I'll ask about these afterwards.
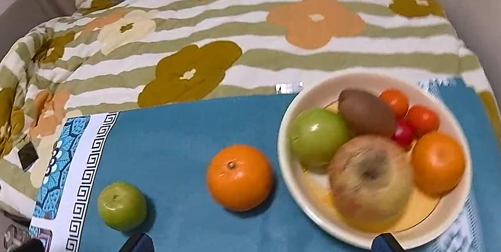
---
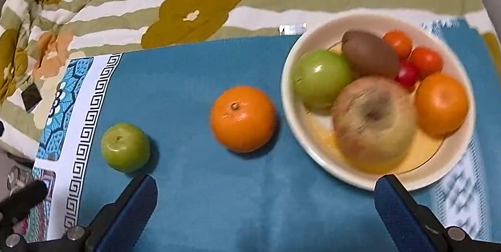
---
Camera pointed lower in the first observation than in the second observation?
no
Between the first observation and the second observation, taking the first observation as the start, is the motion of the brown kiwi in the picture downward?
no
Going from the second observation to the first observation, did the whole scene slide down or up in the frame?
down
